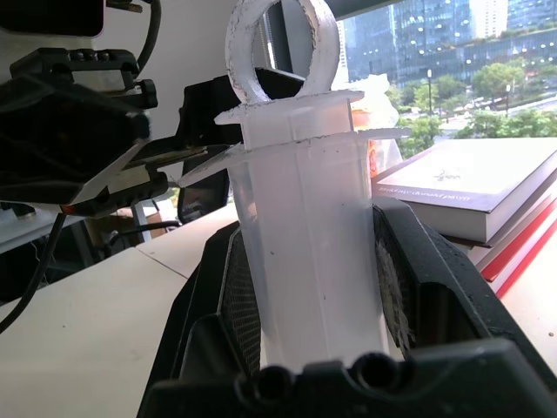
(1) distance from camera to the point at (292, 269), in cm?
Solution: Around 8.2 cm.
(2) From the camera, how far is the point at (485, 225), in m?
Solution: Around 0.274 m.
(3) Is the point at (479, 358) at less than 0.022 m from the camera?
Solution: Nope.
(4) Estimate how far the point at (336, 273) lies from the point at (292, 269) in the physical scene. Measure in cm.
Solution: Around 1.1 cm.
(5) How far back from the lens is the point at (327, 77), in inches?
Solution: Around 3.0 in.
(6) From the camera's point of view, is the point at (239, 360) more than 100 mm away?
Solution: Nope.
